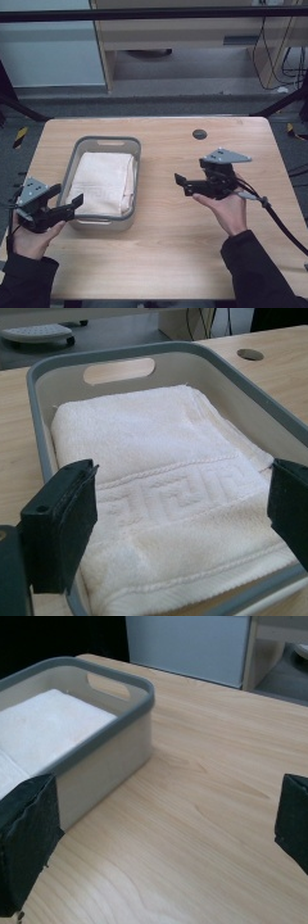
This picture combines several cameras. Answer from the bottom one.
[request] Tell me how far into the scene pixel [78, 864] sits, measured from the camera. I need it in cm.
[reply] 25.0 cm
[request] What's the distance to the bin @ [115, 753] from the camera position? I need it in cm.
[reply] 27.7 cm
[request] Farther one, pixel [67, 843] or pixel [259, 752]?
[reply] Pixel [259, 752]
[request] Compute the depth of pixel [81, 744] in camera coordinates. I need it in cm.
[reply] 23.3 cm
